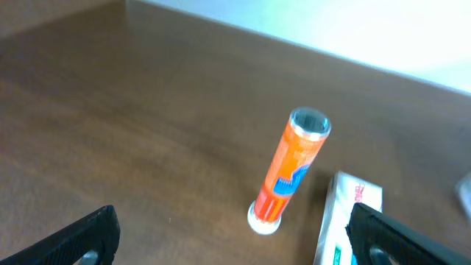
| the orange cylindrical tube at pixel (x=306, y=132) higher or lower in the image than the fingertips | Higher. |
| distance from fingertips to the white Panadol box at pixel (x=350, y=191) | 8.2 in. |
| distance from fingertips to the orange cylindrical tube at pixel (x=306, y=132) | 3.1 in. |
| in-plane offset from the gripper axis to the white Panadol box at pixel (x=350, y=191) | Right: 4.9 in, down: 3.9 in. |
